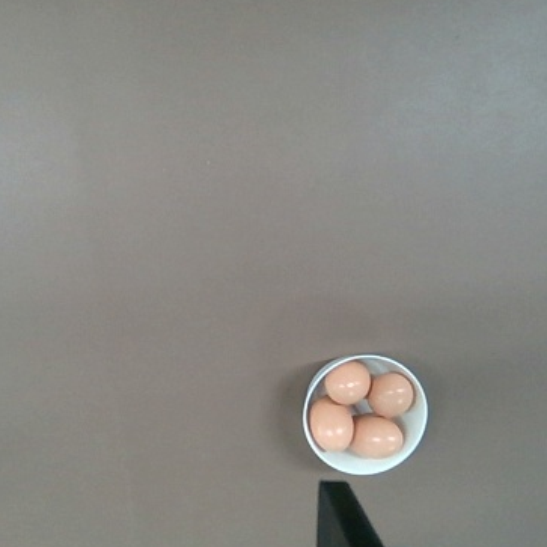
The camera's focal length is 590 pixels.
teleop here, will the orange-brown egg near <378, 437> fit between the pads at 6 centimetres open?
yes
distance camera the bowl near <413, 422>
56.2 centimetres
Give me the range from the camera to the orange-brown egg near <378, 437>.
55.4 centimetres
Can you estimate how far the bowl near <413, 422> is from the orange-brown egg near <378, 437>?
3.9 centimetres
